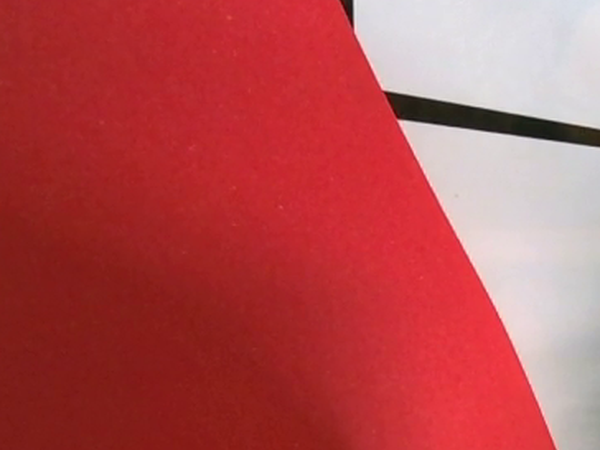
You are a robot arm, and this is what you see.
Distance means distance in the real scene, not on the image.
Pixel (65, 421) and pixel (53, 256) are 18 millimetres apart.
Measured from the camera, the closer of pixel (65, 421) and pixel (398, 297) is pixel (65, 421).
distance from pixel (399, 91) to pixel (271, 185) is roughly 30 millimetres
Seen from the camera, pixel (271, 368) lies at a depth of 85 millimetres.
The distance from the camera to pixel (53, 256) comes out to 70 millimetres.
